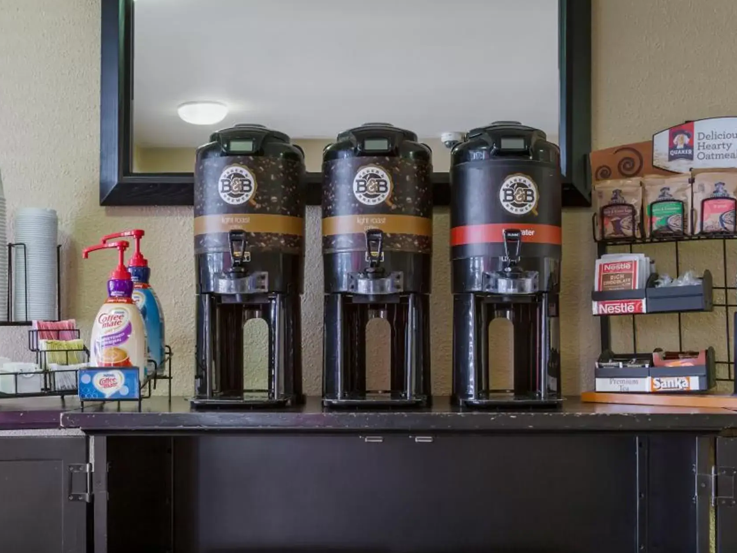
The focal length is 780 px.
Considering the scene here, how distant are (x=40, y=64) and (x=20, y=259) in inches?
18.5

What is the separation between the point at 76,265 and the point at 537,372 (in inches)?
42.1

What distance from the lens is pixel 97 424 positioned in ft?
4.14

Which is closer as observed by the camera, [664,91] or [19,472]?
[19,472]

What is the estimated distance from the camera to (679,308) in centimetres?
144

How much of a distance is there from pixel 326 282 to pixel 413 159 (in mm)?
274

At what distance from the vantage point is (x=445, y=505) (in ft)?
5.38

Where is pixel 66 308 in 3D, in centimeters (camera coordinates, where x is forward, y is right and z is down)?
(180, -68, 8)

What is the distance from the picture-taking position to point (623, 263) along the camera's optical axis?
1542 mm

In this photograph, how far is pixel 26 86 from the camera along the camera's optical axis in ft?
6.03

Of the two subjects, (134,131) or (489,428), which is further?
(134,131)

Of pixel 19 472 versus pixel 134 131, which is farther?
pixel 134 131

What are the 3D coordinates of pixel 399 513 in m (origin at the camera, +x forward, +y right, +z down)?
(1.64, 0.07, 0.51)

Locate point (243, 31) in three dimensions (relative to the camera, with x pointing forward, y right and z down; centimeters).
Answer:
(182, -28, -55)

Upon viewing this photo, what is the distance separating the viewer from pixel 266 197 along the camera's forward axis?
1.41m

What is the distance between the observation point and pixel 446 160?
1.76 metres

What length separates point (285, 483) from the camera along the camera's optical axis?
166cm

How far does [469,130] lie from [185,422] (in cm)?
92

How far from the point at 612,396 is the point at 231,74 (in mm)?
1094

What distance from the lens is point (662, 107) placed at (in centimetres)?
175

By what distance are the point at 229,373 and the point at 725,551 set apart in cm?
91
